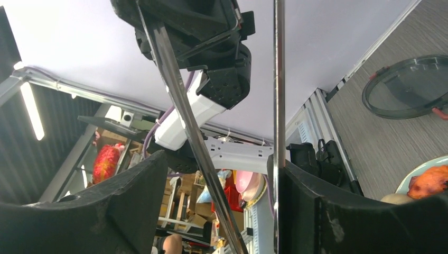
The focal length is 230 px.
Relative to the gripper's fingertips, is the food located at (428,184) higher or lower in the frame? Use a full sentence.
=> The food located at (428,184) is lower in the frame.
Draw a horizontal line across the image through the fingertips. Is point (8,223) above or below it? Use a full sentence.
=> Point (8,223) appears below the fingertips in the image.
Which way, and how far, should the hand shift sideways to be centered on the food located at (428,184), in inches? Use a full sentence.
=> The left/right displacement of the food located at (428,184) relative to the tool tip is 12.4 in to the right.
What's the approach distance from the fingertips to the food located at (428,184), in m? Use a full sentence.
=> Measured along the approach axis, the fingertips are short of the food located at (428,184) by 0.072 m.
